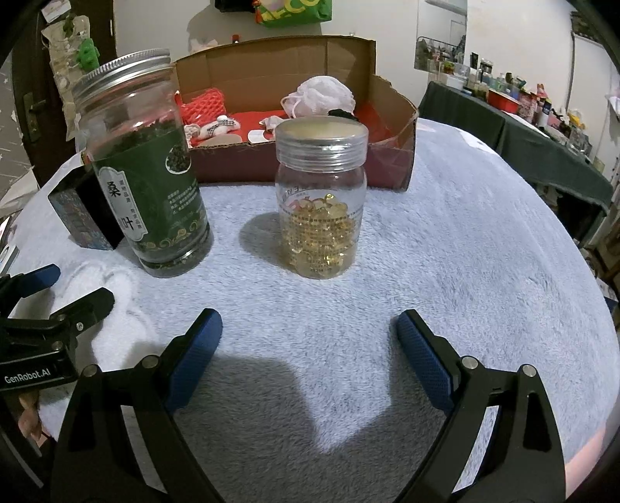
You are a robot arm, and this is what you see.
### Estimate, in the real 3D scene, the distance from pixel x=354, y=57 to the pale fleece blanket located at x=465, y=252. Tell me briefly.
It comes to 340 mm.

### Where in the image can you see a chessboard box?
No chessboard box in view, so I can't say.

### More than 300 mm between the camera and the cardboard box located at x=240, y=166? Answer yes or no.
No.

